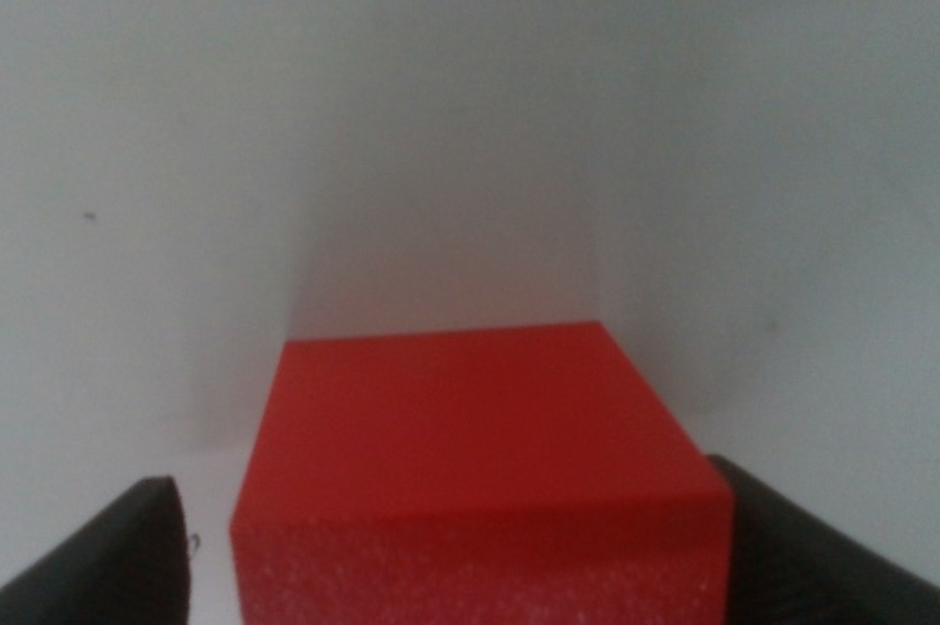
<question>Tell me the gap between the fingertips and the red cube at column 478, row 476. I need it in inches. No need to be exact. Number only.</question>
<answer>1</answer>
